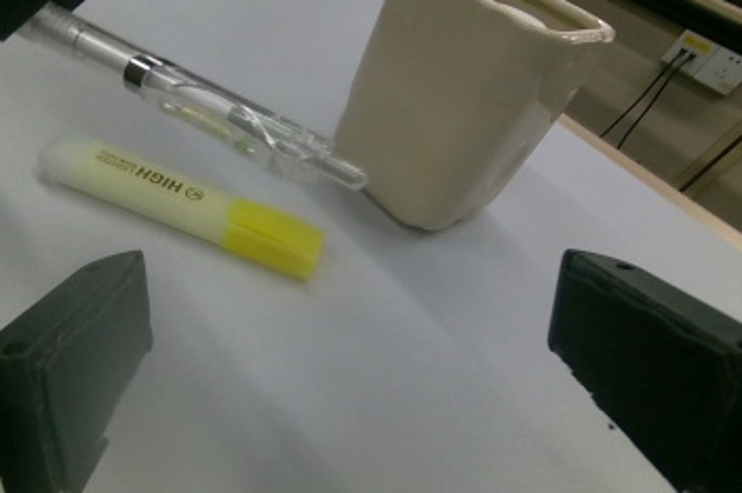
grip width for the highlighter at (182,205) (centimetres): 2.2
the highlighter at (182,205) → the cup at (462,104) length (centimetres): 11.9
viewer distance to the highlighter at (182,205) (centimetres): 18.2
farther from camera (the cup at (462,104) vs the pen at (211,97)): cup
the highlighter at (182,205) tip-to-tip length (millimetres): 117
